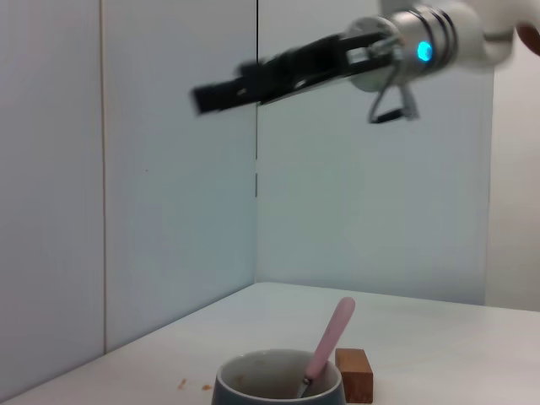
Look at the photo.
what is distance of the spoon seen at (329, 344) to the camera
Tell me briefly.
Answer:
34.6 centimeters from the camera.
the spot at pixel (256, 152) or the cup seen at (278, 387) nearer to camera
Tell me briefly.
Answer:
The cup seen at (278, 387) is closest.
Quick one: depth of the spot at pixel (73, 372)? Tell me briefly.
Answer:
55.1 centimeters.
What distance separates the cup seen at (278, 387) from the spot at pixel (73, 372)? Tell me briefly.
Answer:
Somewhere around 29.2 centimeters.
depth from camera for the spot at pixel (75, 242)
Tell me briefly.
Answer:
Depth: 55.7 centimeters.
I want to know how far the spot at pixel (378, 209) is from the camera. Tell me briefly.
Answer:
89.6 centimeters or so.
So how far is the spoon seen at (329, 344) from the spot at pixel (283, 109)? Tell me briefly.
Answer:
Roughly 65.7 centimeters in a straight line.
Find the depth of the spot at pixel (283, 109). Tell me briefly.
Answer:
I'd say 94.5 centimeters.
